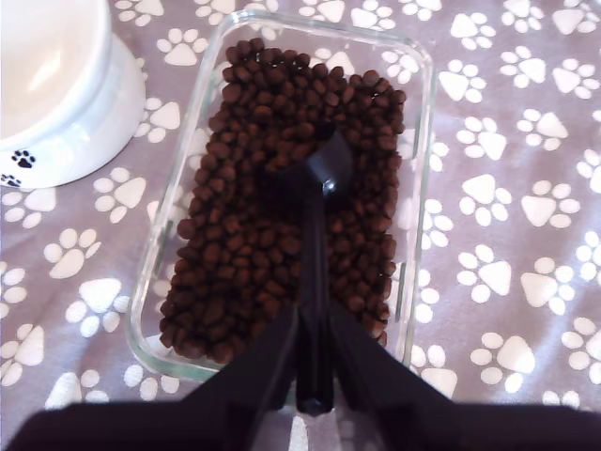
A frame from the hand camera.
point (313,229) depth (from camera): 16.2 cm.
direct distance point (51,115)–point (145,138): 6.6 cm.
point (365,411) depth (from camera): 8.3 cm.
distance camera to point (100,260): 23.2 cm.
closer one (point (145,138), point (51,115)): Point (51,115).
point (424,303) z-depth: 24.0 cm.
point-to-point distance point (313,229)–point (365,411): 8.7 cm.
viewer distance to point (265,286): 19.8 cm.
